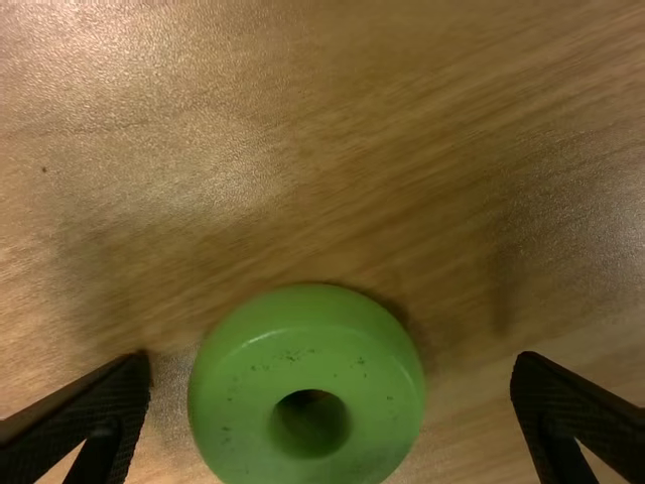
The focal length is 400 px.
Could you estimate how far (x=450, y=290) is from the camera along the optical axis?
9.7cm

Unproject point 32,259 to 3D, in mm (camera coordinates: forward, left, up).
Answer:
(86, 65, -4)

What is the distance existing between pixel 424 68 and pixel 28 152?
8.3cm

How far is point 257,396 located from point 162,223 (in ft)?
0.138

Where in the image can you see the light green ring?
(242, 394)

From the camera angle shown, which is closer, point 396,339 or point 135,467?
point 396,339

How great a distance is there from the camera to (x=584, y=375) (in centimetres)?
10.8

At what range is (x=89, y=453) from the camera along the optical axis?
6.4cm

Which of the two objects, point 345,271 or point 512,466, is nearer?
point 345,271

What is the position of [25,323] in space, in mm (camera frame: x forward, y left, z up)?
(90, 70, -19)

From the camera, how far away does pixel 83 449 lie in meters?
0.062

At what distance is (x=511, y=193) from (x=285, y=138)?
5.3 cm

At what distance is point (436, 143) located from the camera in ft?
0.280

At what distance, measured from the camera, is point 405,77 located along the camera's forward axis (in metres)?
0.081

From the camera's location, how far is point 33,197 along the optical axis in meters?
0.082

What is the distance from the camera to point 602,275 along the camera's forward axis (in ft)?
0.324

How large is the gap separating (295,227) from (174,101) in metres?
0.036
